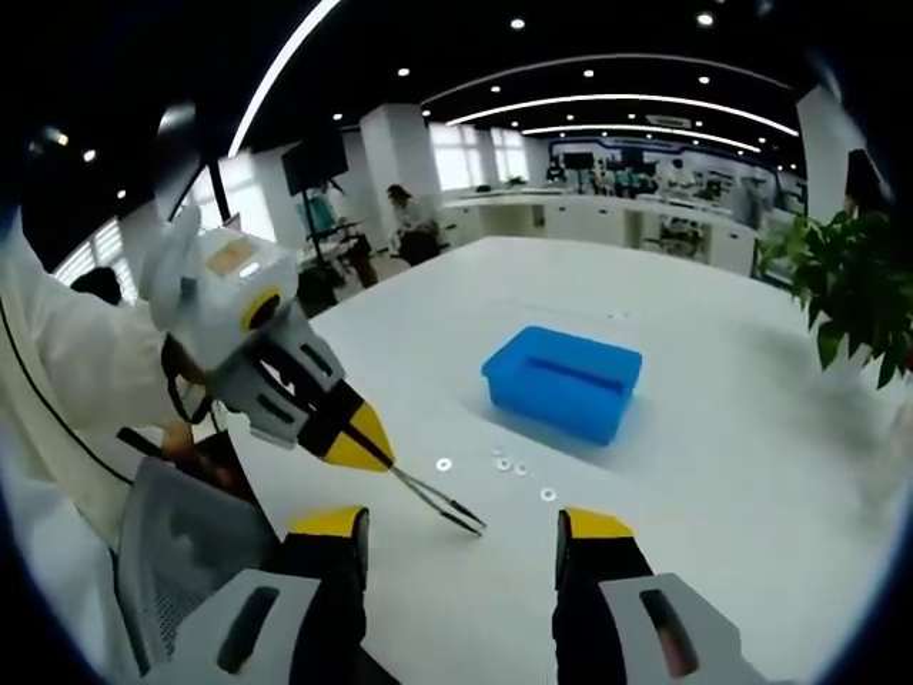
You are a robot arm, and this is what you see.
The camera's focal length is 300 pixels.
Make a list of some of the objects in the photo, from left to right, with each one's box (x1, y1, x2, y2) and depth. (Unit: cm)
- black monitor: [282, 121, 348, 196]; 134.6 cm
- blue plastic bin: [482, 327, 642, 445]; 35.6 cm
- black monitor: [563, 153, 593, 170]; 397.9 cm
- black monitor: [622, 147, 643, 168]; 348.4 cm

